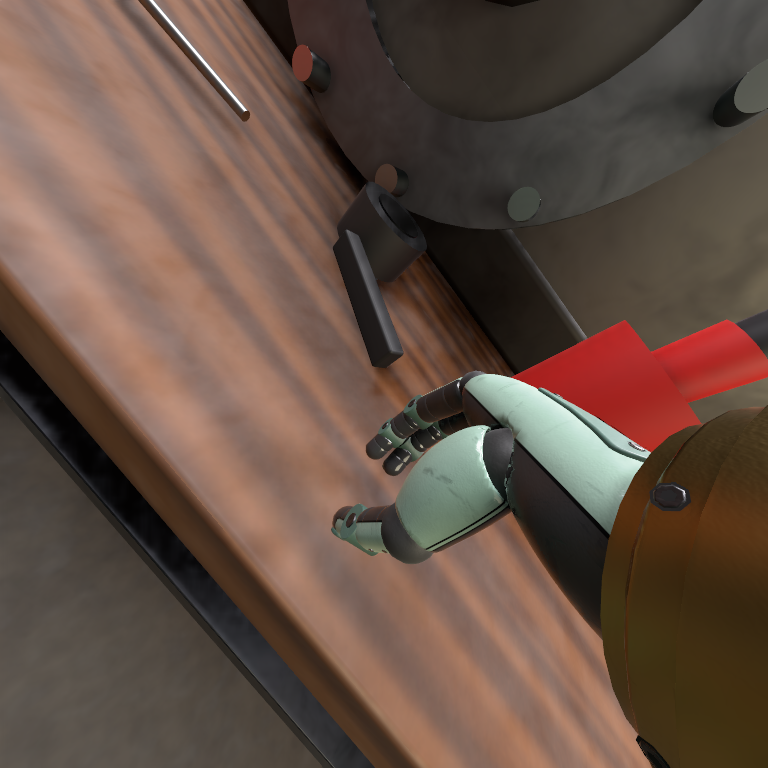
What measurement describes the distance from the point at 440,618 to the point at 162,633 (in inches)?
33.14

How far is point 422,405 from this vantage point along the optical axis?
0.141 meters

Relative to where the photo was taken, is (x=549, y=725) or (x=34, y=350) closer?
(x=34, y=350)

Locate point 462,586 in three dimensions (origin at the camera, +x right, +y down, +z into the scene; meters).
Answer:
(0.054, 0.140, 0.200)

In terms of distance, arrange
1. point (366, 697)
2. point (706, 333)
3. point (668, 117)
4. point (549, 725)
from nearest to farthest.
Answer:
1. point (366, 697)
2. point (549, 725)
3. point (706, 333)
4. point (668, 117)

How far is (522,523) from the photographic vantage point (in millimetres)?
62

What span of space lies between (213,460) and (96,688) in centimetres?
86.6

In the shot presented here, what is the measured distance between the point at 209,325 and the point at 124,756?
938mm

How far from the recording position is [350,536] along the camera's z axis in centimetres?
10.7

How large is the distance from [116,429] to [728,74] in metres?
0.488

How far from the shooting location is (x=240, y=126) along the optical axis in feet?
0.926

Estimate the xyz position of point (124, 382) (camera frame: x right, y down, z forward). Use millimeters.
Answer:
(-112, -1, 125)

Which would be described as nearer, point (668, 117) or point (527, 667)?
point (527, 667)

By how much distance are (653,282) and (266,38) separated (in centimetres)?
67.8

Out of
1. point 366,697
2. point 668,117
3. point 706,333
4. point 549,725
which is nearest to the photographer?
point 366,697

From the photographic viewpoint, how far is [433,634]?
0.551ft

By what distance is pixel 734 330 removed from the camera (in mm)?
210

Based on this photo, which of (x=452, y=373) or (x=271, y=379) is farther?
(x=452, y=373)

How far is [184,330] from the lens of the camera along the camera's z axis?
15.2cm

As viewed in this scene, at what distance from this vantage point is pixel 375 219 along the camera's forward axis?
0.277 meters

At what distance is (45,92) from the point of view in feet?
0.532

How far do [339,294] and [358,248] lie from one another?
0.050m

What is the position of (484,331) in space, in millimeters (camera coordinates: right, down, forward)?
(172, -90, 492)
